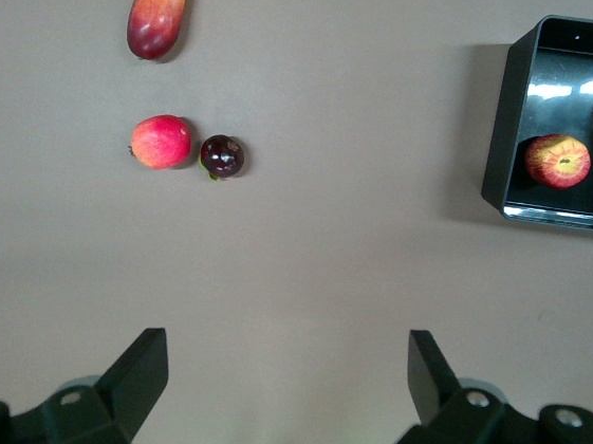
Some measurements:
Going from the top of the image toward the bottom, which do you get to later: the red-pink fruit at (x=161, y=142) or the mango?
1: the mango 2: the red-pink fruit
2

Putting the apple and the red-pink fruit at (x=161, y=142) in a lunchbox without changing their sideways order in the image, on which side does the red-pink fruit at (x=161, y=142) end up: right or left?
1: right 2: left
2

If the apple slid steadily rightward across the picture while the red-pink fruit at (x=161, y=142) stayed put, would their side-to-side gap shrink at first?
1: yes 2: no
2

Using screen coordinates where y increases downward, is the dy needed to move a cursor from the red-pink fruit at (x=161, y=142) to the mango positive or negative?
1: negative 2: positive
1

